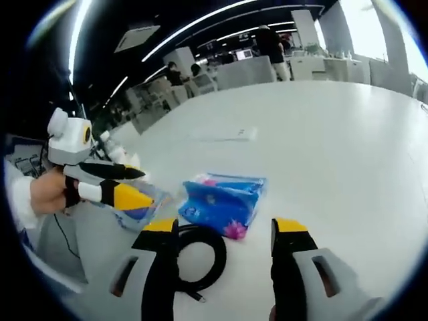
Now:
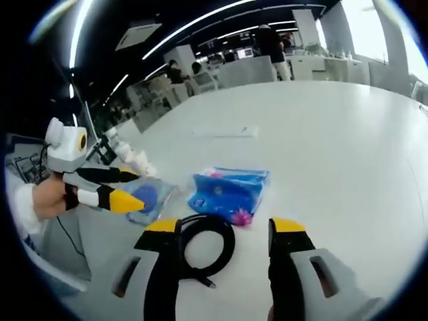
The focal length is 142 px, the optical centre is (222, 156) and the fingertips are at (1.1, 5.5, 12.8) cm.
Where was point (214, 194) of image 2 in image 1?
[206, 203]
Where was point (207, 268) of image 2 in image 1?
[197, 282]
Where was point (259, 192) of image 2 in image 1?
[254, 202]
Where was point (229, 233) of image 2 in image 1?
[220, 247]
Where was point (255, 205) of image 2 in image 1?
[250, 217]
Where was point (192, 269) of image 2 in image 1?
[182, 282]
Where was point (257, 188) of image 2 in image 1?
[252, 199]
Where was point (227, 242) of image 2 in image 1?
[218, 255]
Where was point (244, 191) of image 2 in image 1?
[238, 201]
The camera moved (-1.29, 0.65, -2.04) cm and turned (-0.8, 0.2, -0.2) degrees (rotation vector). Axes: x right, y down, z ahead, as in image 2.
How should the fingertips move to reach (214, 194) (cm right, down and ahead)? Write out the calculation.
In image 1: (206, 203)
Lens distortion: small
Corrected for the turn = (206, 203) rotated by (0.8, -0.2, 0.2) degrees = (205, 201)
Parallax in x = 205 - 214 = -9 px, too small to triangulate
Estimated depth ≈ 25.2 cm
Right of the camera ≈ -1.4 cm
Down from the camera ≈ 6.9 cm
Offset = (right, down, depth) - fingertips = (-1.4, 6.9, 25.2) - (1.1, 5.5, 12.8) = (-2.5, 1.4, 12.4) cm
Between the fingers? no
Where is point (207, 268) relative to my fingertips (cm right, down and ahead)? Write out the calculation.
In image 1: (197, 282)
Lens distortion: too large to triangulate
Estimated depth ≈ 14.2 cm
Right of the camera ≈ -1.9 cm
Down from the camera ≈ 14.8 cm
Offset = (right, down, depth) - fingertips = (-1.9, 14.8, 14.2) - (1.1, 5.5, 12.8) = (-3.0, 9.3, 1.4) cm
Between the fingers? no
